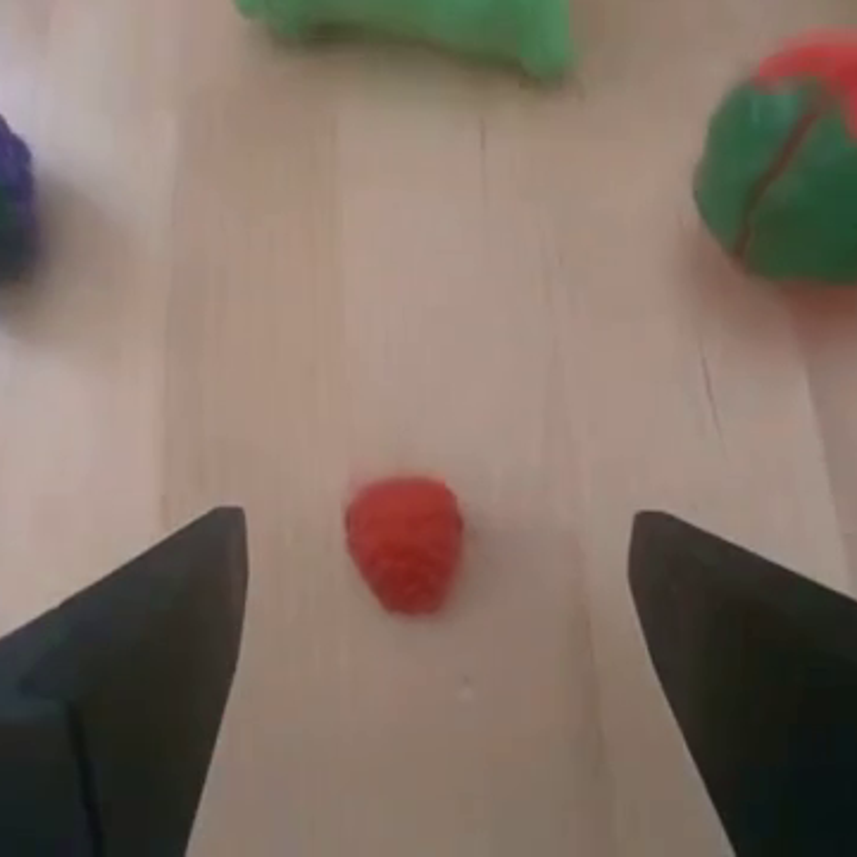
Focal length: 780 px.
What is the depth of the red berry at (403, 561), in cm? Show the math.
Physical span ≈ 2.7 cm
Edges: (403, 477), (403, 612)
Span in pixels = 612 - 477 = 135 px
Distance = focal length * physical span / span in pixels = 780 * 2.7 / 135 = 15.6 cm
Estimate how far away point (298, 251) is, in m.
0.19
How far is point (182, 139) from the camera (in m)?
0.21
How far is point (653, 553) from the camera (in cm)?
10.6
